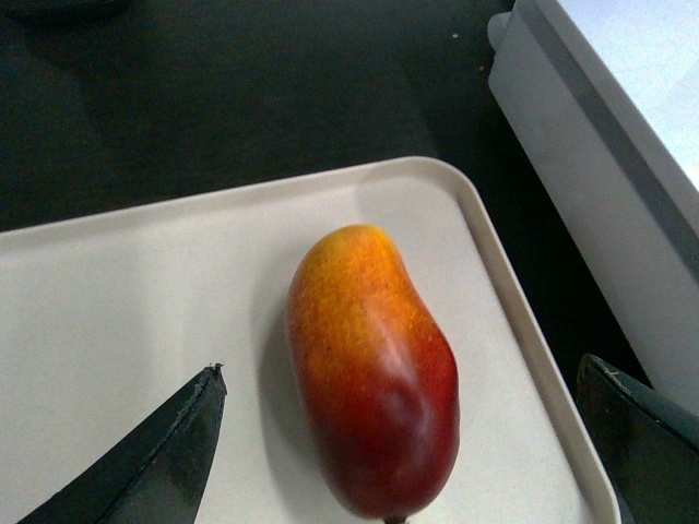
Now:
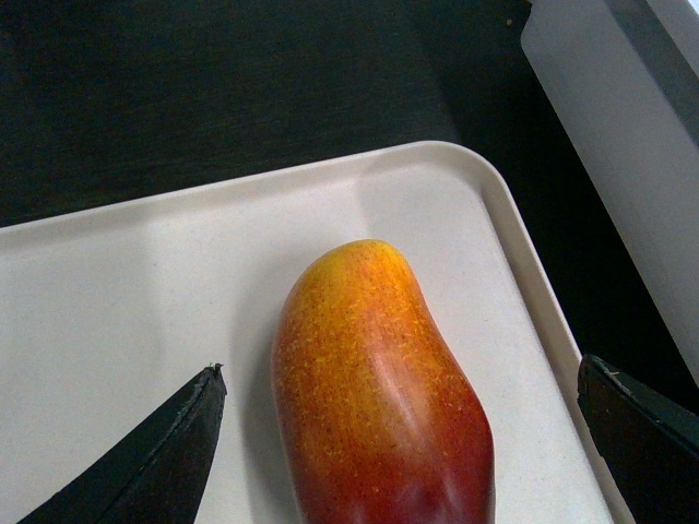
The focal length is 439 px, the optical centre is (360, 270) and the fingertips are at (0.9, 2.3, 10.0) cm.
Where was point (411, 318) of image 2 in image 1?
[393, 275]
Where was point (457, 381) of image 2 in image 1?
[428, 322]
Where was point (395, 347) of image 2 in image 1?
[380, 292]
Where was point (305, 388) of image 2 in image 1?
[311, 321]
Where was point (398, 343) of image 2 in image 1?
[382, 290]
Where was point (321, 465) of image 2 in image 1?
[322, 374]
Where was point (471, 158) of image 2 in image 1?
[449, 171]
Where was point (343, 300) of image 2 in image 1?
[341, 260]
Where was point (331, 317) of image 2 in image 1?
[332, 271]
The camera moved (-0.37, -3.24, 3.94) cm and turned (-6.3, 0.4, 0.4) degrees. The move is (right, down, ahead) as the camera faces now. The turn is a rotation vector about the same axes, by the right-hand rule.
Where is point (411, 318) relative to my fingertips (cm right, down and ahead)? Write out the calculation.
Same point in image 1: (393, 275)
Lens distortion: small
Corrected for the turn = (393, 275) rotated by (6.3, -0.4, -0.4) degrees = (390, 226)
Disparity in y = 226 - 318 = -92 px
Pixels from centre = 226 - 270 = -44 px
Depth = (focal length · move down - pixels from centre · move ahead) / disparity = (439 · (-3.24) - (-44) · 3.94) / (-92) = (-1422.36 - (-173.36)) / (-92) = -1249 / (-92) = 13.6 cm
Right of the camera = (x - centre x) · depth / focal length = (411 - 360) · 13.6 / 439 = 1.6 cm
Down from the camera = (y - centre y) · depth / focal length = (318 - 270) · 13.6 / 439 = 1.5 cm
From the fingertips = (right, down, depth) - fingertips = (1.6, 1.5, 13.6) - (0.9, 2.3, 10.0) = (0.7, -0.8, 3.6) cm
Between the fingers? no
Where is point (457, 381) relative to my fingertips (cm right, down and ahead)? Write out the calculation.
Same point in image 1: (428, 322)
Lens distortion: small
Corrected for the turn = (428, 322) rotated by (6.3, -0.4, -0.4) degrees = (425, 273)
Disparity in y = 273 - 381 = -108 px
Pixels from centre = 273 - 270 = 3 px
Depth = (focal length · move down - pixels from centre · move ahead) / disparity = (439 · (-3.24) - 3 · 3.94) / (-108) = (-1422.36 - 11.82) / (-108) = -1434.18 / (-108) = 13.3 cm
Right of the camera = (x - centre x) · depth / focal length = (457 - 360) · 13.3 / 439 = 2.9 cm
Down from the camera = (y - centre y) · depth / focal length = (381 - 270) · 13.3 / 439 = 3.4 cm
From the fingertips = (right, down, depth) - fingertips = (2.9, 3.4, 13.3) - (0.9, 2.3, 10.0) = (2.0, 1.1, 3.3) cm
Between the fingers? no
